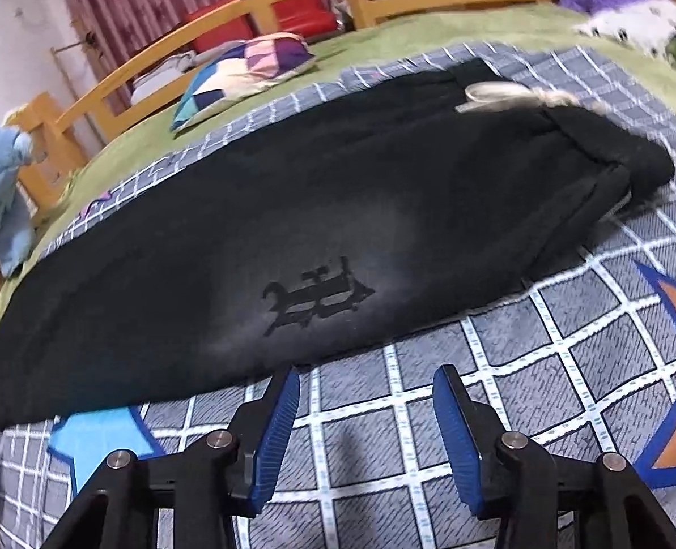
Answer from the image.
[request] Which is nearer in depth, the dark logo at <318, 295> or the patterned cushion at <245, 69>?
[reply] dark logo
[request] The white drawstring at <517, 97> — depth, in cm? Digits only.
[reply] 25.2
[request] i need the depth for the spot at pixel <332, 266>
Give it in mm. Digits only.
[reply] 216
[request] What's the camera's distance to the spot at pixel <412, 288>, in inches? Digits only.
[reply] 7.3
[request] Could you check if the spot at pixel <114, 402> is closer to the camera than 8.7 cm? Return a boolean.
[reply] false
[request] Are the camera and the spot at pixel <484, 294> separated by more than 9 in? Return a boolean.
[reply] false
